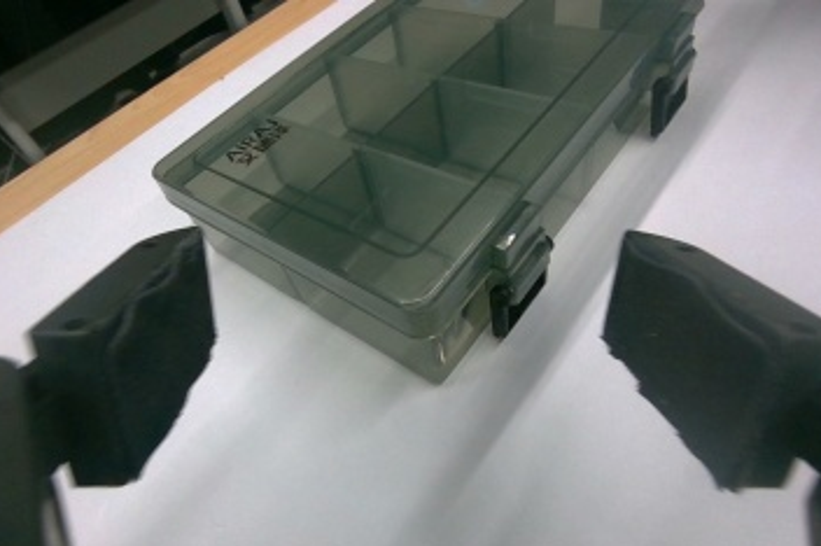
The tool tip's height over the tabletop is 6.9cm.
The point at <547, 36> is 3.9cm above the tabletop.
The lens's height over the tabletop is 14.7cm.
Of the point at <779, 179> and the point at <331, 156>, the point at <779, 179> is lower.
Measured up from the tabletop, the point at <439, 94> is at 3.6cm.
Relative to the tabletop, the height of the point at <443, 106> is 3.1cm.
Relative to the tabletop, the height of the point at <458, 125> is 2.3cm.
